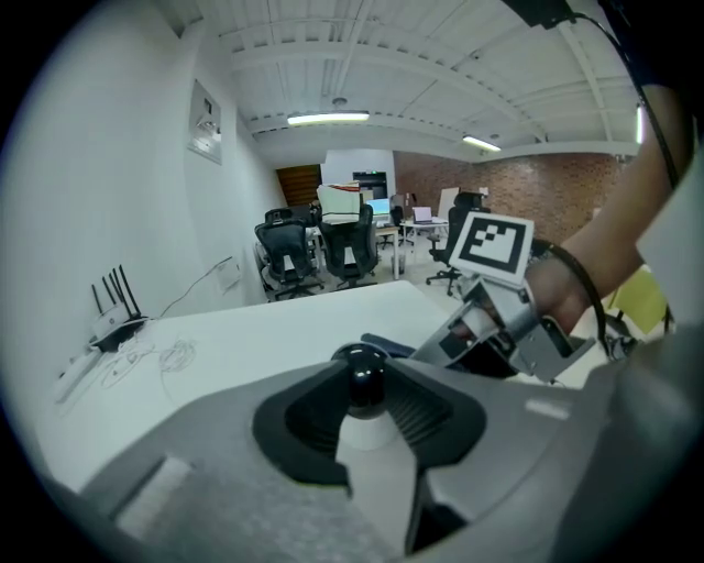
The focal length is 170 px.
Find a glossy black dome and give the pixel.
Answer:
(360, 376)

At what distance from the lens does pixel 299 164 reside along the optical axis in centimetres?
369.4

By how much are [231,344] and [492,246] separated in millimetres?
449

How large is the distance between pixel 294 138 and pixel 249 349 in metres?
3.75

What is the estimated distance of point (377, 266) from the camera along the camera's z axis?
277.5 centimetres

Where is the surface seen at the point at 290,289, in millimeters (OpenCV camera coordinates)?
(-862, 128, 2019)

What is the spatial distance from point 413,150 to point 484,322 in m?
4.50

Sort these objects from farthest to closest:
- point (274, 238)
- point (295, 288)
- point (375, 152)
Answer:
1. point (375, 152)
2. point (295, 288)
3. point (274, 238)

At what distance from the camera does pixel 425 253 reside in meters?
3.33

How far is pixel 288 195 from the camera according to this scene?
15.426 feet

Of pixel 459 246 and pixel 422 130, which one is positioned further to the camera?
pixel 422 130

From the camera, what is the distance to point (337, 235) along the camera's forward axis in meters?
1.48

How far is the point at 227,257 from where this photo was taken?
107.5 cm

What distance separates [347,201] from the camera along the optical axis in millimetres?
1216

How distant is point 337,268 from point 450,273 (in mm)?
1425

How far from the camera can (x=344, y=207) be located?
1.23 meters

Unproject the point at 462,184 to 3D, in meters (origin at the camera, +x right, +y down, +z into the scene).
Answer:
(3.300, -3.053, 4.375)

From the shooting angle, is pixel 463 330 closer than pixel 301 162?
Yes
